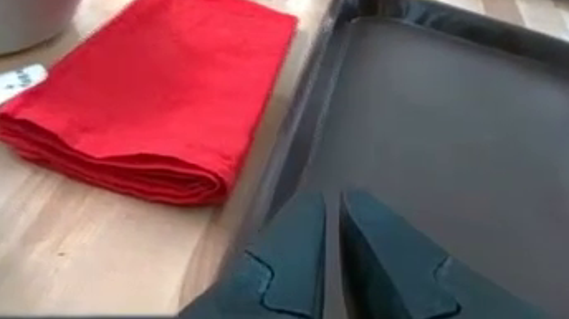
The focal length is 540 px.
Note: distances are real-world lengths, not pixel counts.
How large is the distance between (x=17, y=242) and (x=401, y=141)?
0.219 m

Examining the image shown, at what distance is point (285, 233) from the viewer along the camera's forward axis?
84 millimetres

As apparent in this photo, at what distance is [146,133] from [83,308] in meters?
0.097

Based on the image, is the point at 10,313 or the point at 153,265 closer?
the point at 10,313

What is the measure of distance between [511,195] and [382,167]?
80mm

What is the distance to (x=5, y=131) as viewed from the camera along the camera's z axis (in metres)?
0.258

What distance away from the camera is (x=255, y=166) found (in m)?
0.290

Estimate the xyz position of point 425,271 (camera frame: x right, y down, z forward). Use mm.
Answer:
(19, 15, 72)

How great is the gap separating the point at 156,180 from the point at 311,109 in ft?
0.386

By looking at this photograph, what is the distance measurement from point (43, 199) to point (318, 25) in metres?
0.271

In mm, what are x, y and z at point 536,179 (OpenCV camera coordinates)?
(159, 12, 337)

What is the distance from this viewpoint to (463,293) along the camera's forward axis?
6.6 centimetres

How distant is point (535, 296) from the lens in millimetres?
264

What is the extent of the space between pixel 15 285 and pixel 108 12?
0.767ft

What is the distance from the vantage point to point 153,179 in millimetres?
259

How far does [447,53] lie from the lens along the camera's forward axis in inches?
17.57

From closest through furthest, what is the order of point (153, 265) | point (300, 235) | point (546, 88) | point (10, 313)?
1. point (300, 235)
2. point (10, 313)
3. point (153, 265)
4. point (546, 88)

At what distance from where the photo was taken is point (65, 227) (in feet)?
0.782

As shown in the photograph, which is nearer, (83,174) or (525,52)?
(83,174)

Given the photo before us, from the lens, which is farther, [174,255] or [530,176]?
[530,176]

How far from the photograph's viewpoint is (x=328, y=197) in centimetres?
28.4

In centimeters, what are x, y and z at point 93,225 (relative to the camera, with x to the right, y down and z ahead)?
(-8.5, 2.9, 24.2)

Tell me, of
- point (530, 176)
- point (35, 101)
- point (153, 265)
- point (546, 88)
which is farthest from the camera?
point (546, 88)
